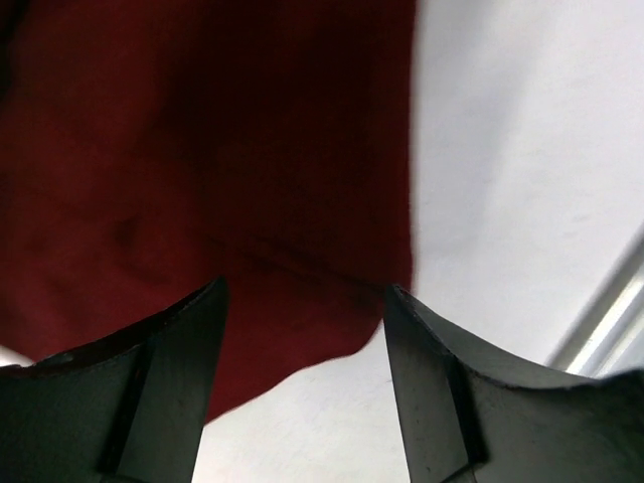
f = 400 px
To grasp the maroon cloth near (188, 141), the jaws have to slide left.
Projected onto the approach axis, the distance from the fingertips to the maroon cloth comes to 1.2 in.
